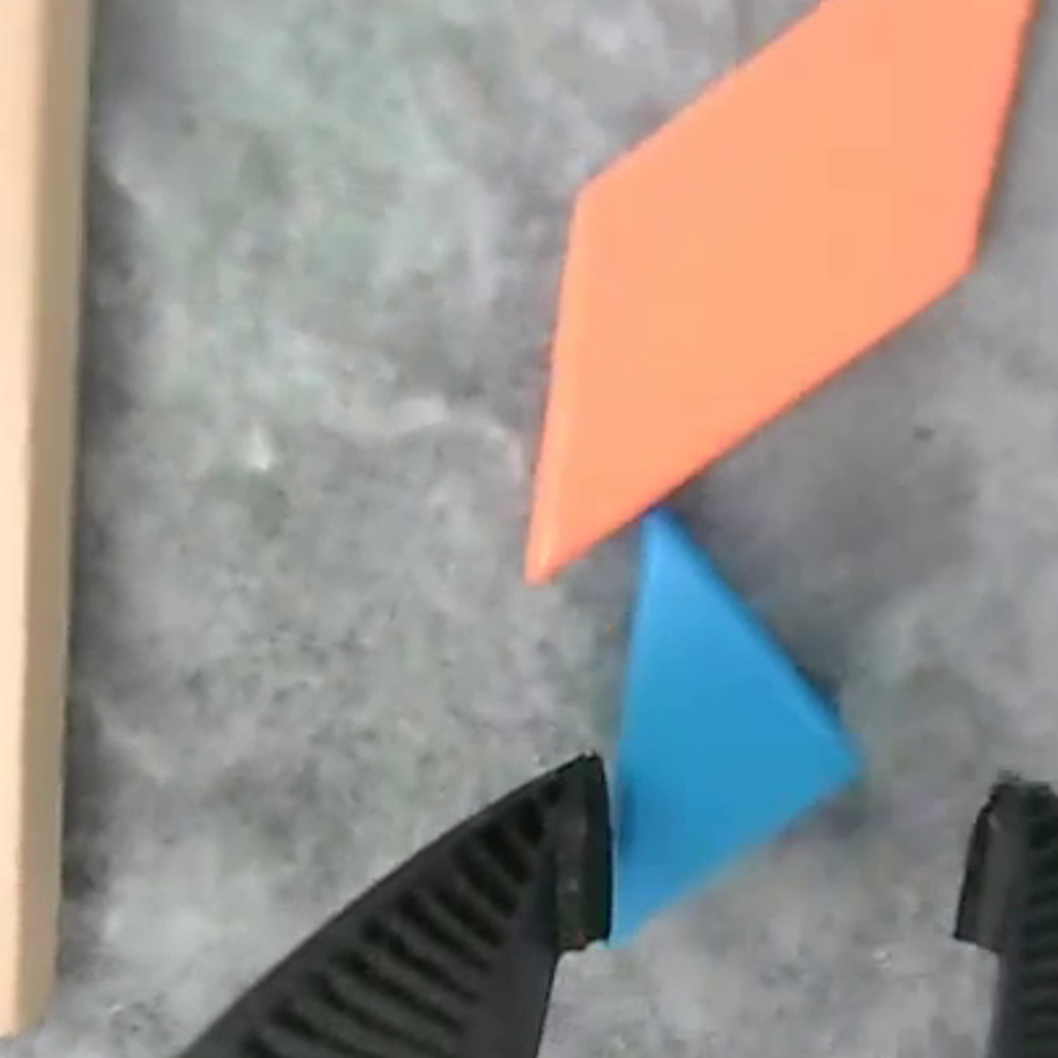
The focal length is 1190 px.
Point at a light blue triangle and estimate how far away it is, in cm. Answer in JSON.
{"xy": [721, 732], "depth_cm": 11.9}
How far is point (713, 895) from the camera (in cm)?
13.2
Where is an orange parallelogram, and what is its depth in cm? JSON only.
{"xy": [774, 230], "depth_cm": 10.3}
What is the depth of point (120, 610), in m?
0.119
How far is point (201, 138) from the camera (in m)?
0.106
